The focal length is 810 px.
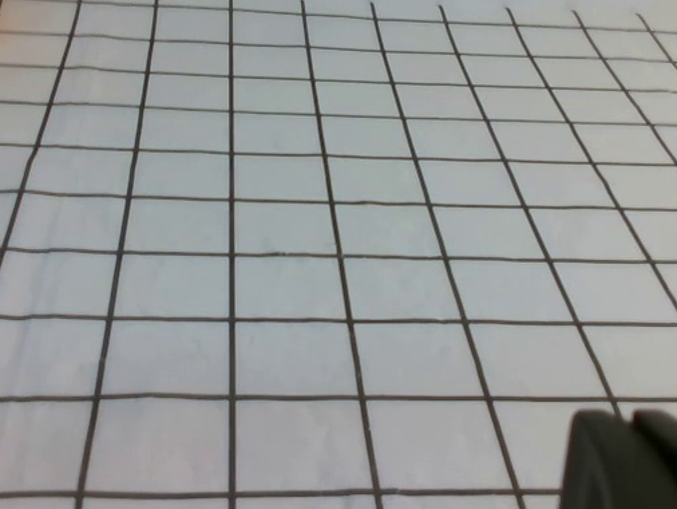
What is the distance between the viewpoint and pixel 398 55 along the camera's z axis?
0.522 m

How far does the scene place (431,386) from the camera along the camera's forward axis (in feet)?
1.051

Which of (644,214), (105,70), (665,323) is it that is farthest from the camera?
(105,70)

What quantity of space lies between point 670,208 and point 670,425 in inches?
13.79

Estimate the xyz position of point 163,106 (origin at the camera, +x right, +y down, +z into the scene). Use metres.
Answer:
(-0.097, -0.083, 0.447)

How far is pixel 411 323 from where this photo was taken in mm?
344

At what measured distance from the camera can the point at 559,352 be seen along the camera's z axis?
0.343 m

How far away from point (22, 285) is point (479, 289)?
197 mm

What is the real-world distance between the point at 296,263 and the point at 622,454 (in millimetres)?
269

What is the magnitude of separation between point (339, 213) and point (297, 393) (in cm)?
11.4

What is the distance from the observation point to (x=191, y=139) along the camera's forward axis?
42.6cm

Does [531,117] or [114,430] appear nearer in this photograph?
[114,430]

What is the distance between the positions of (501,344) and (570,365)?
0.093 feet

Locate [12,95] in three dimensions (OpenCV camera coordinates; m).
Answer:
(-0.179, -0.087, 0.438)

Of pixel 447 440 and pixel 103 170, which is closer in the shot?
pixel 447 440

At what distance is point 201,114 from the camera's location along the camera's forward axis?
44.6cm

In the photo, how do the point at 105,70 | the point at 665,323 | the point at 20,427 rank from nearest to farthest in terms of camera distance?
1. the point at 20,427
2. the point at 665,323
3. the point at 105,70

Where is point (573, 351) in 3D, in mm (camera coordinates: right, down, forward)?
(97, 40, 344)

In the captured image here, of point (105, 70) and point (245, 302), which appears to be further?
point (105, 70)

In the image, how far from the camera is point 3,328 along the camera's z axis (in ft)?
1.023

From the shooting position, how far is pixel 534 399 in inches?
12.68

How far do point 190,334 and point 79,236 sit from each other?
0.078 m

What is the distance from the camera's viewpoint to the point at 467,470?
29.3 cm
